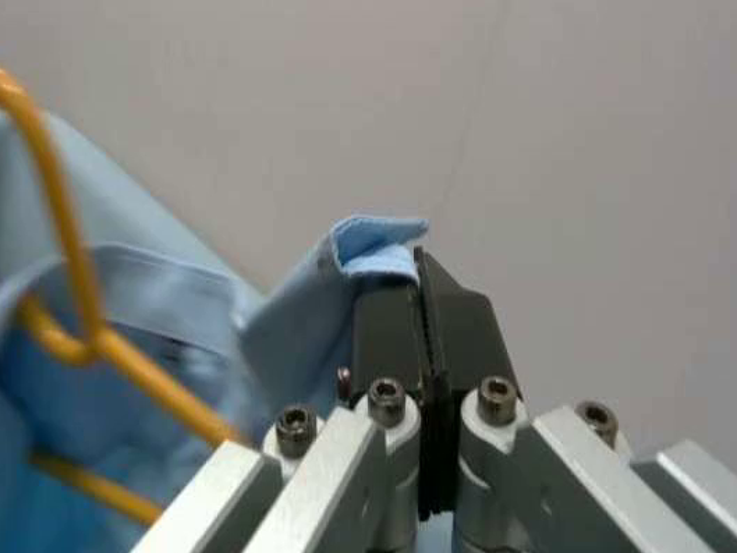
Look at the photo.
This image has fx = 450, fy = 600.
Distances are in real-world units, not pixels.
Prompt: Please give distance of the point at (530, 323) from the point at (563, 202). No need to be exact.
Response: It comes to 0.12 m.

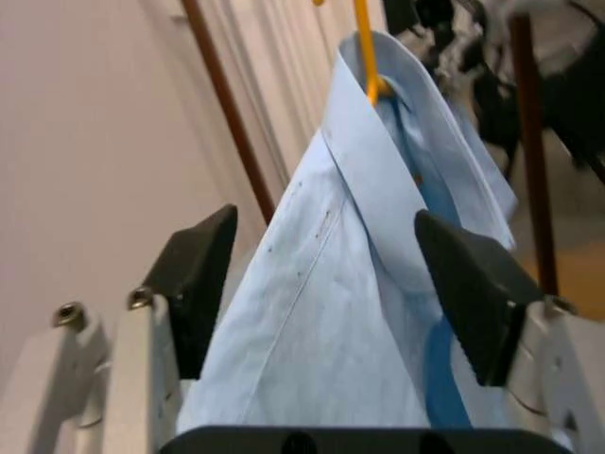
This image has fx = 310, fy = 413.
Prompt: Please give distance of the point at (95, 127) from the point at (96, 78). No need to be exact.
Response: It comes to 0.09 m.

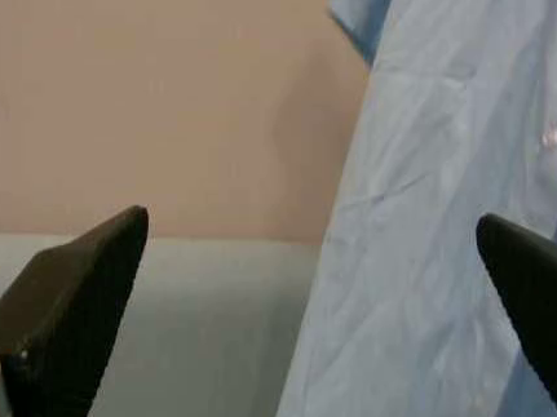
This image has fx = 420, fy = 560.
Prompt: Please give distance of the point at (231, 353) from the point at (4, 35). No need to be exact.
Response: It comes to 0.39 m.

